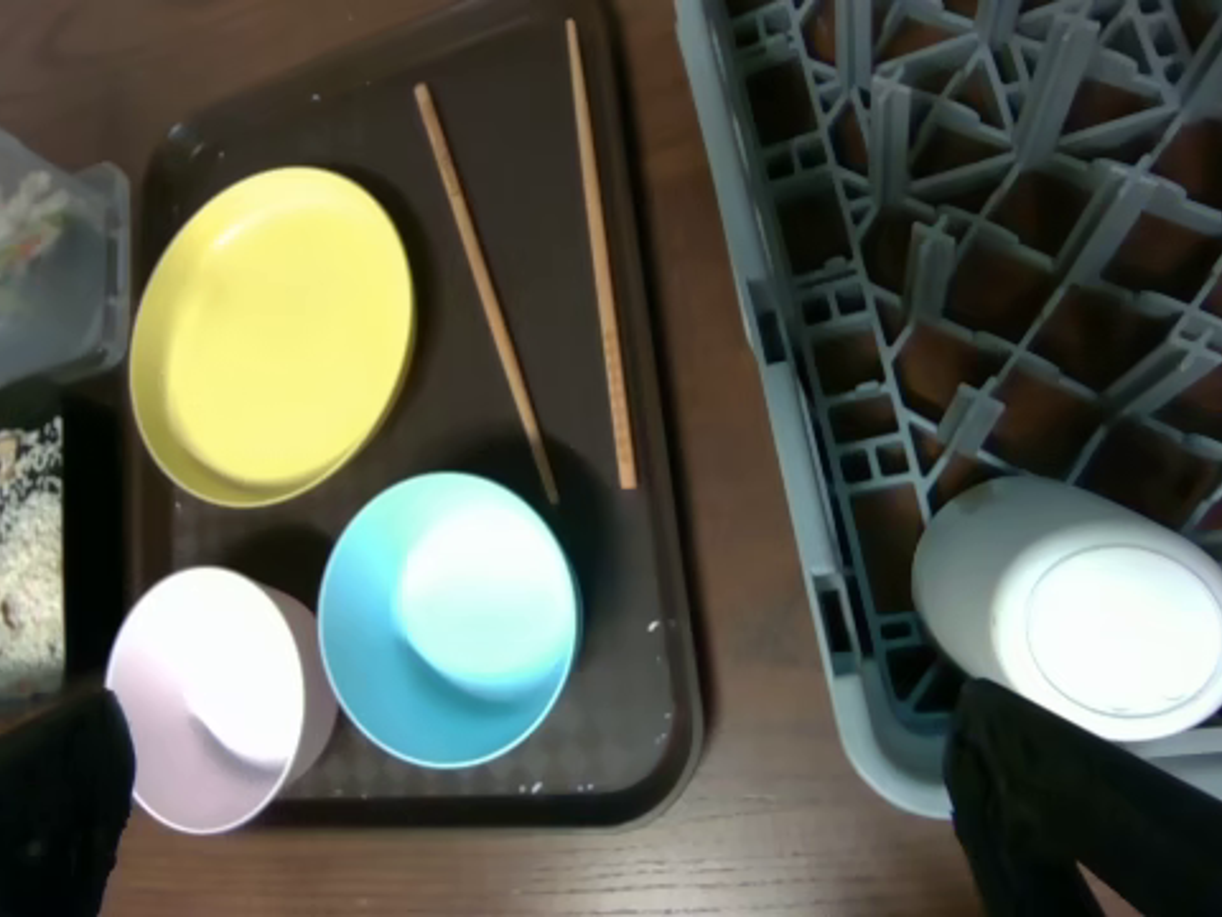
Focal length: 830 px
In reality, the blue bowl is 11 cm wide.
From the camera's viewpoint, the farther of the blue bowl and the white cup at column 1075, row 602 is the blue bowl.
